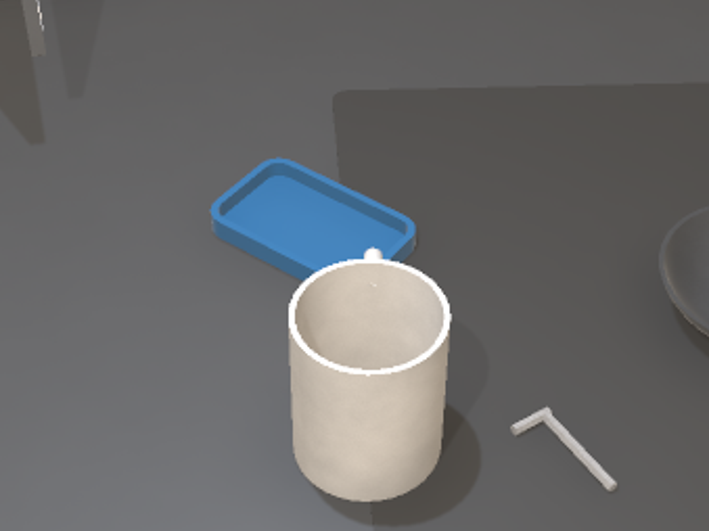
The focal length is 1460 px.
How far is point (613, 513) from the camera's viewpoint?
2.419 ft

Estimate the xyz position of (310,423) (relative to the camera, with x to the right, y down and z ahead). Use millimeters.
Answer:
(-21, 77, 720)

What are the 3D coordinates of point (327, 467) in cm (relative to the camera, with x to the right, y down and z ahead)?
(-1.3, 10.1, 73.3)

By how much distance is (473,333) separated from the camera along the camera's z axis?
2.717 ft

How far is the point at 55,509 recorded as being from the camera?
2.443 feet

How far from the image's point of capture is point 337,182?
90.0cm

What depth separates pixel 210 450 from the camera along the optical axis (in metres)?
0.770

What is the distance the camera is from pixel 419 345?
2.479 feet

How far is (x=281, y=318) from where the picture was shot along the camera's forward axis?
0.838 m

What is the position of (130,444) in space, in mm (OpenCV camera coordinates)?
(-114, 93, 774)

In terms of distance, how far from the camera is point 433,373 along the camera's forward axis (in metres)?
0.699

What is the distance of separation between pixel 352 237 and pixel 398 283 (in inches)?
5.87

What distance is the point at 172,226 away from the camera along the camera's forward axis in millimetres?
893

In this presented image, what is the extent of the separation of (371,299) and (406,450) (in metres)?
0.080
